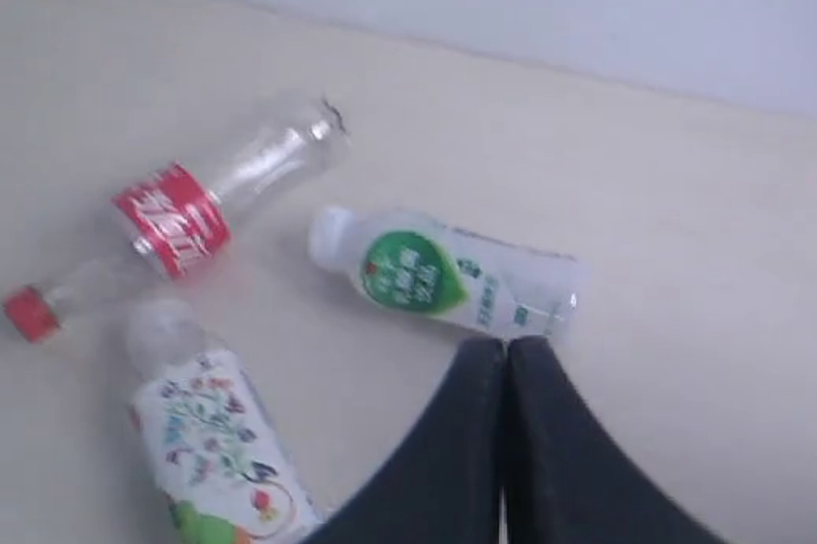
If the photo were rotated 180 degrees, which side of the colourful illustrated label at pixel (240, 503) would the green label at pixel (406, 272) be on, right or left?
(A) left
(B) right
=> A
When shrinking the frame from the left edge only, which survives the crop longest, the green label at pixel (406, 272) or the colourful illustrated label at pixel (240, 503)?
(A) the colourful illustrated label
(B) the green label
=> B
